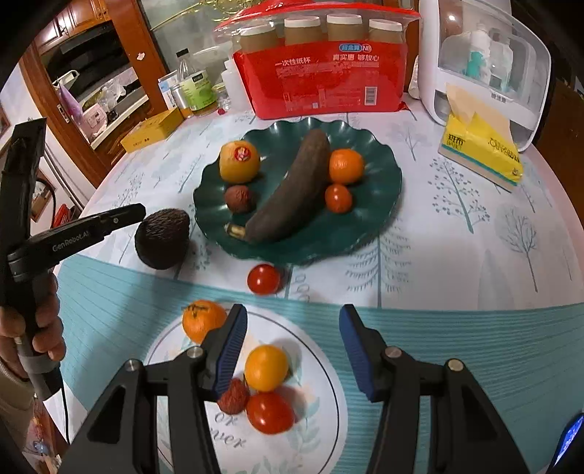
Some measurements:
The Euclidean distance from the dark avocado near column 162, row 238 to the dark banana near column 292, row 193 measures 0.126m.
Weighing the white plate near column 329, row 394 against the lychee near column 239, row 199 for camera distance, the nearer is the white plate.
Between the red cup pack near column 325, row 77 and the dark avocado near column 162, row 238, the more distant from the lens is the red cup pack.
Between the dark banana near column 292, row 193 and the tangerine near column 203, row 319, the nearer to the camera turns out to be the tangerine.
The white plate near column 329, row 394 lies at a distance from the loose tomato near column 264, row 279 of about 0.107m.
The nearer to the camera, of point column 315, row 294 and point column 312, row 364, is point column 312, row 364.
